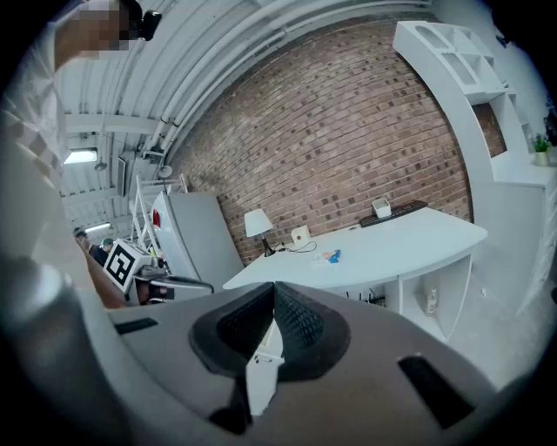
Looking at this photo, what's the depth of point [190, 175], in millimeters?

Estimated at 1581 mm.

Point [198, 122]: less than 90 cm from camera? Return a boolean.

False

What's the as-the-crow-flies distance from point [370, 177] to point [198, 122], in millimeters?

Approximately 2000 mm.

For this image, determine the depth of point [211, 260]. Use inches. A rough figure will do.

Looks like 42 in.

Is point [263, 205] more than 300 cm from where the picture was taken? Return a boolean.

False

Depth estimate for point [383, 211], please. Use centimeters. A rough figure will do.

67 cm.

